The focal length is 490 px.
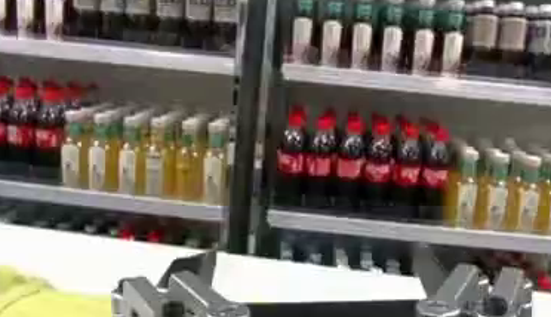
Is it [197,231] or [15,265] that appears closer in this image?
[15,265]

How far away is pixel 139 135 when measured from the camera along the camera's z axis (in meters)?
1.26

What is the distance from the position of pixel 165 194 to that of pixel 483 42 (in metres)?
0.87

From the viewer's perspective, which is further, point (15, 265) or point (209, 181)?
point (209, 181)

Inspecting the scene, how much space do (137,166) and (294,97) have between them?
0.49m

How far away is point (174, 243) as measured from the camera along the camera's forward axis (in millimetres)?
1343

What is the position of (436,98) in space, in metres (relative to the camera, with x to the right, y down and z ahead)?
(0.482, -0.179, 1.441)

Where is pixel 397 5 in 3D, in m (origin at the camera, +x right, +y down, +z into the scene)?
(0.301, -0.376, 1.186)

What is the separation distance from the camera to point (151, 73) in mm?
1500

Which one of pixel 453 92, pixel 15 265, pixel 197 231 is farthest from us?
pixel 197 231

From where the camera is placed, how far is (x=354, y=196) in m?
1.21

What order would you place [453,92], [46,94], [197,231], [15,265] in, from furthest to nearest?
[197,231] → [46,94] → [453,92] → [15,265]

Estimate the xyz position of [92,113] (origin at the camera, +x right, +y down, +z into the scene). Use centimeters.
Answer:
(-47.6, -11.8, 131.3)

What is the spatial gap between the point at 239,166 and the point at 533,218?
726mm

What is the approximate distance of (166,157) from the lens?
1245 mm

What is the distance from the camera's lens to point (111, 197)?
1234mm

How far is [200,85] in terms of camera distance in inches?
58.98

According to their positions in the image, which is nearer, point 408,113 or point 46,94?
point 46,94

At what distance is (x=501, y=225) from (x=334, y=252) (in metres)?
0.44

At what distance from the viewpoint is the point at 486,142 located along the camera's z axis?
1316 mm

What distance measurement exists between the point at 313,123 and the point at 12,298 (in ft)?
3.61

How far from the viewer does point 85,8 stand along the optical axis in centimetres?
125.9

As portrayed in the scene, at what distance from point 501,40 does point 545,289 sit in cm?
61.5
